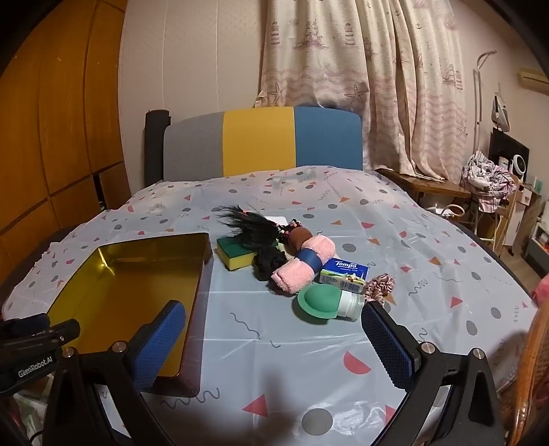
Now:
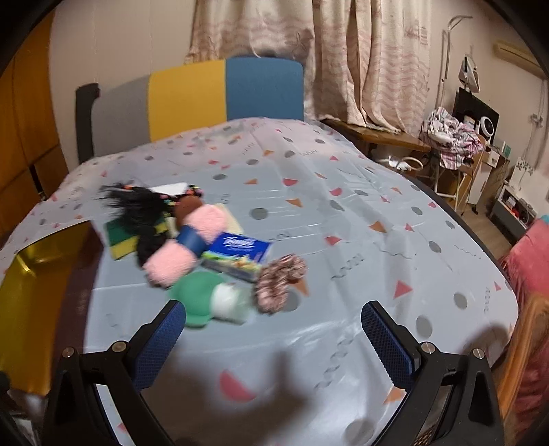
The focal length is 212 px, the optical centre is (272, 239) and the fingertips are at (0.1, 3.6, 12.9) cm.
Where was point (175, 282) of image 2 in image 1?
[299, 290]
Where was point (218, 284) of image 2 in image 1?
[341, 291]
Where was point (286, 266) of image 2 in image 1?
[383, 281]
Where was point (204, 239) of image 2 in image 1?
[320, 260]
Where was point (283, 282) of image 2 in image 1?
[380, 293]
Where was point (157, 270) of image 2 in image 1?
[286, 280]
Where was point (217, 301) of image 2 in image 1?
[343, 301]
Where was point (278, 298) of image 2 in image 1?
[379, 303]
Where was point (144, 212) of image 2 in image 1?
[261, 235]
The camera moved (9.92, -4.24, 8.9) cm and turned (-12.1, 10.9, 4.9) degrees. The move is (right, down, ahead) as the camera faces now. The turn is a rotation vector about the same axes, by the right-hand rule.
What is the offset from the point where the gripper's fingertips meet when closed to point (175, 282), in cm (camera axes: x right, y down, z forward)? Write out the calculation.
Same point in image 1: (299, 290)
Lens distortion: too large to triangulate
Estimated depth ≈ 22.7 cm
Right of the camera ≈ -11.5 cm
Down from the camera ≈ 5.0 cm
From the fingertips = (right, down, depth) - fingertips = (-11.5, 5.0, 22.7) - (0.1, 3.6, 12.9) = (-11.6, 1.4, 9.8) cm
Is that point where the fingertips would close? no
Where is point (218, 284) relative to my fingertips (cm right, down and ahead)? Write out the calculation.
Same point in image 1: (341, 291)
Lens distortion: too large to triangulate
Estimated depth ≈ 20.8 cm
Right of the camera ≈ -5.6 cm
Down from the camera ≈ 4.6 cm
From the fingertips = (right, down, depth) - fingertips = (-5.6, 4.6, 20.8) - (0.1, 3.6, 12.9) = (-5.7, 1.0, 7.9) cm
Is that point where the fingertips would close? no
